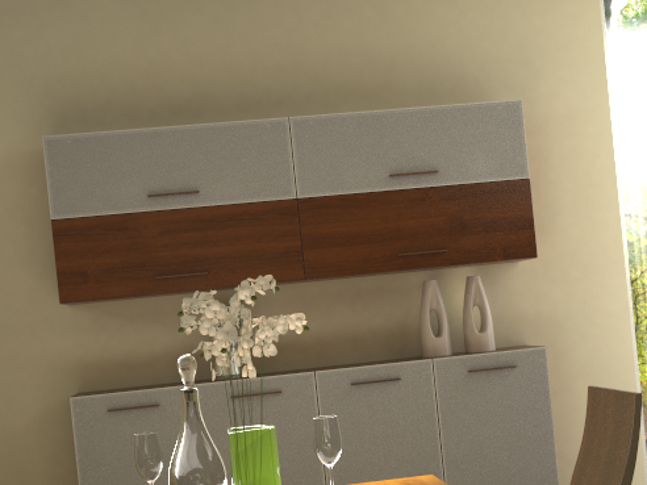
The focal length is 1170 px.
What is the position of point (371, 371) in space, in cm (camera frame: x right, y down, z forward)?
(23, 62, 561)

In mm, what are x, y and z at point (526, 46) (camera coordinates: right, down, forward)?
(1063, -1020, 6162)

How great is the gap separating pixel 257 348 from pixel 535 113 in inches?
147

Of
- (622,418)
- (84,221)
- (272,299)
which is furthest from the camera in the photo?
(272,299)

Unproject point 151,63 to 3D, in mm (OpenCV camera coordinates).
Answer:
(-857, -890, 5951)

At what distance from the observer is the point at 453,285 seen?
6.03 m

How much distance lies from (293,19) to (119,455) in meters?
2.36

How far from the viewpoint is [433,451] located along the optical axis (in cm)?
562

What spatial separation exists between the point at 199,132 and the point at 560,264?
6.58 feet

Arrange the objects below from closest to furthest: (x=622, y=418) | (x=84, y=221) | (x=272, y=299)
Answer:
(x=622, y=418) < (x=84, y=221) < (x=272, y=299)

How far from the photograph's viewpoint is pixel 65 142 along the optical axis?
5.54 meters

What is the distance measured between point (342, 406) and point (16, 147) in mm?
2053

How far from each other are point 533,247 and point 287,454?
1.57 metres

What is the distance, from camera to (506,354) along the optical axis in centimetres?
569

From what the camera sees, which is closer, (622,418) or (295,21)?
(622,418)

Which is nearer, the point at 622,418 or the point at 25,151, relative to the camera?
the point at 622,418

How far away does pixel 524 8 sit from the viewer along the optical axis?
6.18m

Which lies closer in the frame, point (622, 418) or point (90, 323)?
point (622, 418)

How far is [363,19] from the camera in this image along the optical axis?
6.08 m

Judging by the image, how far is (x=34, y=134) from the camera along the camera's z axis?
5.87 metres

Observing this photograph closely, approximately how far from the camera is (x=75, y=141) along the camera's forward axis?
5541 millimetres

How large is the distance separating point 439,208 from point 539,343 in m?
0.96

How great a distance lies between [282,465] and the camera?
5.53 meters
